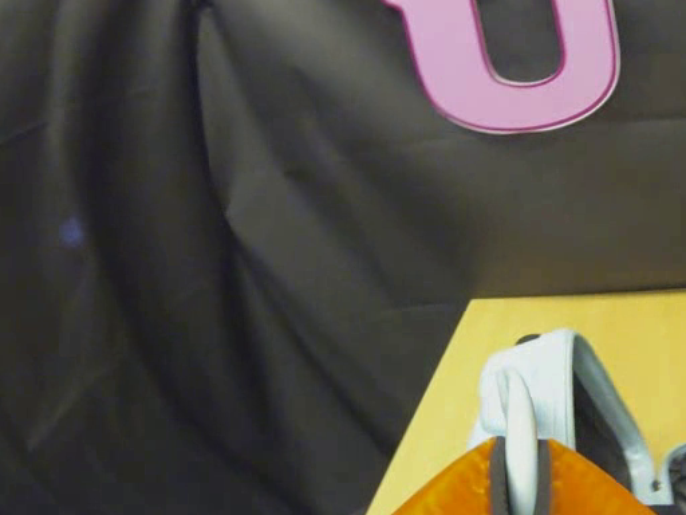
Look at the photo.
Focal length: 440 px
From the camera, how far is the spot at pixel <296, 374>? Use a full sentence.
The spot at pixel <296, 374> is at a depth of 879 mm.

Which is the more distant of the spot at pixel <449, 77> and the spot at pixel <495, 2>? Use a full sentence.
Comparing how far the spot at pixel <449, 77> and the spot at pixel <495, 2> are from the camera, the farther is the spot at pixel <449, 77>.

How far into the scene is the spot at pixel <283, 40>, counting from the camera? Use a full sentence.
The distance between the camera and the spot at pixel <283, 40> comes out to 619 mm.

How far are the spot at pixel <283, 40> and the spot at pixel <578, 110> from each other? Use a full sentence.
The distance from the spot at pixel <283, 40> to the spot at pixel <578, 110> is 475 mm.

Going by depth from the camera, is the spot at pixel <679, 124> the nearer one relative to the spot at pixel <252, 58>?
yes

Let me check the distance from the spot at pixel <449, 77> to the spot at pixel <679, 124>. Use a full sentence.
The estimated distance from the spot at pixel <679, 124> to the spot at pixel <449, 77> is 316 mm.

